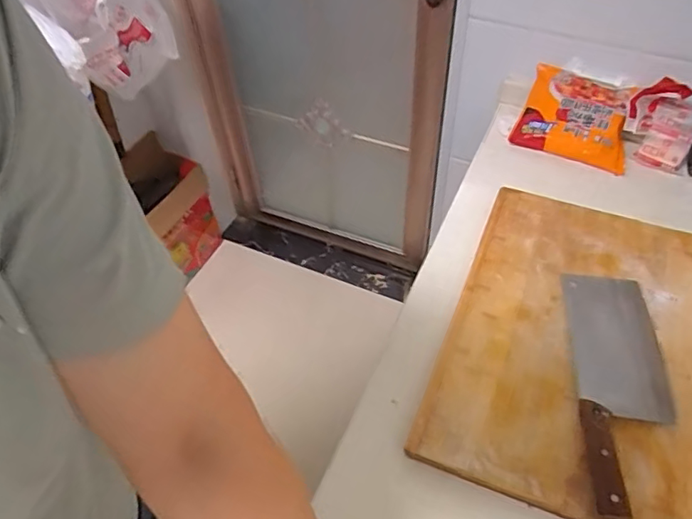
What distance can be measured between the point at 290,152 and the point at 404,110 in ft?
1.37

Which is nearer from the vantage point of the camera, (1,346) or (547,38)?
(1,346)

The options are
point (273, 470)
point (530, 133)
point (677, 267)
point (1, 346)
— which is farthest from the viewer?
point (530, 133)

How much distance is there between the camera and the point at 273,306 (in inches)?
57.33

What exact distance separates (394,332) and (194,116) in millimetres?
1127

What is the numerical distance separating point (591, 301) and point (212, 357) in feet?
1.68

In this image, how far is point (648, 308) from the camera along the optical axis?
657mm

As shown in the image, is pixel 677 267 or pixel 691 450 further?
pixel 677 267

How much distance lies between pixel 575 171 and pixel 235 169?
1.11 m

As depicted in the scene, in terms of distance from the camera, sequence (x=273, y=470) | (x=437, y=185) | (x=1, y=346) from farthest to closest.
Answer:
(x=437, y=185) > (x=273, y=470) > (x=1, y=346)

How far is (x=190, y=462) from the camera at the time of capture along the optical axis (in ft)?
0.99

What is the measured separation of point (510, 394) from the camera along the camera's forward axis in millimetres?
596

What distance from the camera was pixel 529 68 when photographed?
97.3 cm

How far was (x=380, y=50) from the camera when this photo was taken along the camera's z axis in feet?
3.87

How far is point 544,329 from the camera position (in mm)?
638

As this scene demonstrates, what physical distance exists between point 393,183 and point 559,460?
1.05m

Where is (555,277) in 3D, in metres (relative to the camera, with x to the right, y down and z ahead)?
(0.275, 0.023, 0.690)

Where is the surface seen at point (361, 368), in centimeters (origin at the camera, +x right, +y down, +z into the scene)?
(3.8, 26.6, 130.8)

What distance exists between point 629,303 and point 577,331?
0.08 metres

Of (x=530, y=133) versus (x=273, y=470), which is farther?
(x=530, y=133)

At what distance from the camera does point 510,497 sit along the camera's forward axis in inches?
21.10

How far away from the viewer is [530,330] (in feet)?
2.10

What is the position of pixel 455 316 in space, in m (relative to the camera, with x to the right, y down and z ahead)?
(0.139, 0.072, 0.668)
